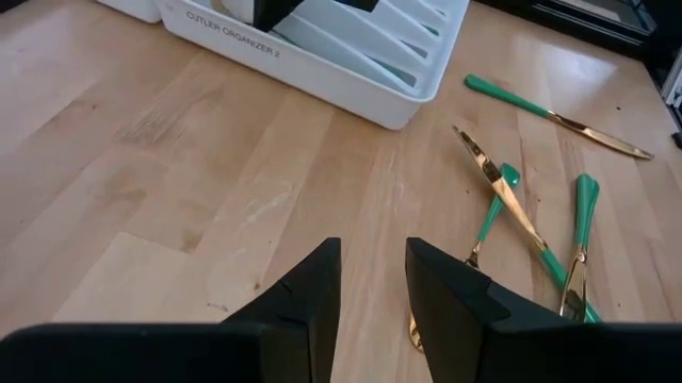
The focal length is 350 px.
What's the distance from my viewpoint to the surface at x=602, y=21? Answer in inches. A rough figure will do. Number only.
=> 22
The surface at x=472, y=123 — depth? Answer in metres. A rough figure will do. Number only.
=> 0.35
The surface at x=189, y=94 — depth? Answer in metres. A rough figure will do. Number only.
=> 0.29
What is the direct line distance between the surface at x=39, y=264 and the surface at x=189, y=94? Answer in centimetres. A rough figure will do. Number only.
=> 16
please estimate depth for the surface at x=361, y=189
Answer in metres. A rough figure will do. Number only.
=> 0.27
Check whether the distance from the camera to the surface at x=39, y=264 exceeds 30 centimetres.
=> no
